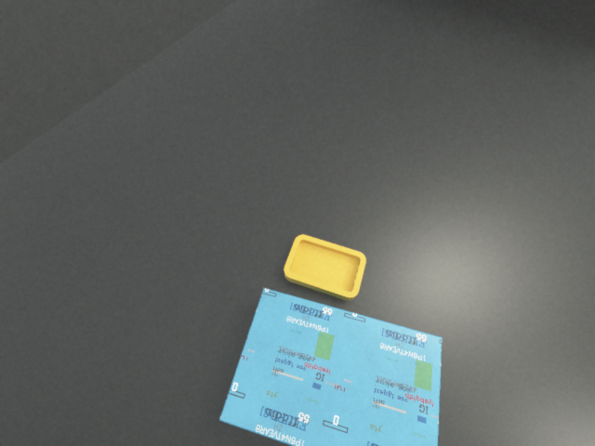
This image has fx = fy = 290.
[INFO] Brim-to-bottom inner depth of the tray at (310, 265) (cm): 0.8
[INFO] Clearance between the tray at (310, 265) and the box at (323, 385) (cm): 1.7
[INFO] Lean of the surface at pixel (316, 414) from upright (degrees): 90
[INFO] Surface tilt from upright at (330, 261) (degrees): 90
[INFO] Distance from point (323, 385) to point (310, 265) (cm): 11.2
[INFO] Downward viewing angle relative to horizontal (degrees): 62
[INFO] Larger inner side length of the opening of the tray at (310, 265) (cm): 6.6
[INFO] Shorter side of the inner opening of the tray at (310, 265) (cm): 3.9
